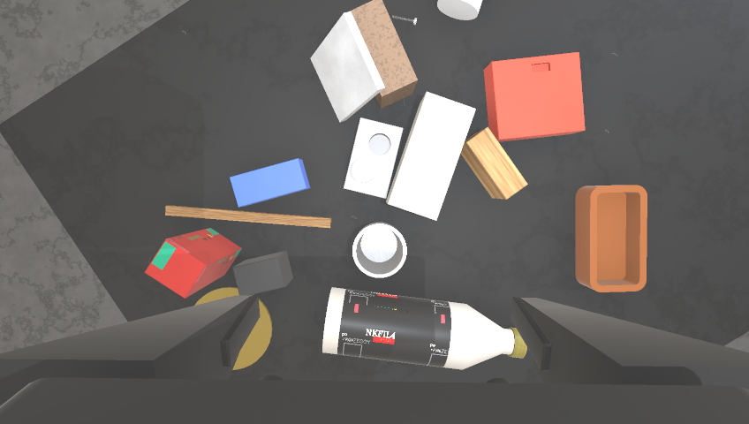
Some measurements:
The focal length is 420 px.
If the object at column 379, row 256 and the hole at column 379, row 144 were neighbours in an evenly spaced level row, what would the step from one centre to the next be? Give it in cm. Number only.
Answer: 10.9
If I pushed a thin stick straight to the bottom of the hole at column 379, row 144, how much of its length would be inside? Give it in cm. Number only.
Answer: 1.3
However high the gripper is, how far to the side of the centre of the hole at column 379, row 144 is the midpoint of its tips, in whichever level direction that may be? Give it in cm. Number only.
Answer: 7.9
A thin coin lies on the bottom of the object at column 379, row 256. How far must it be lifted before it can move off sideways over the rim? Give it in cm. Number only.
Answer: 4.9
